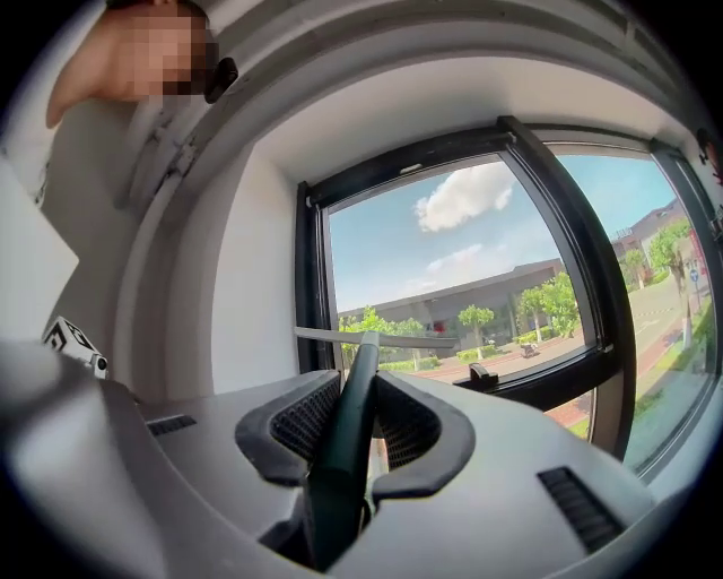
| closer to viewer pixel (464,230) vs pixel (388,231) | Pixel (464,230). |
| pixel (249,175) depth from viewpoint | 425 millimeters. |
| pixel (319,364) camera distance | 482 millimeters. |
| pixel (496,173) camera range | 466 millimeters. |
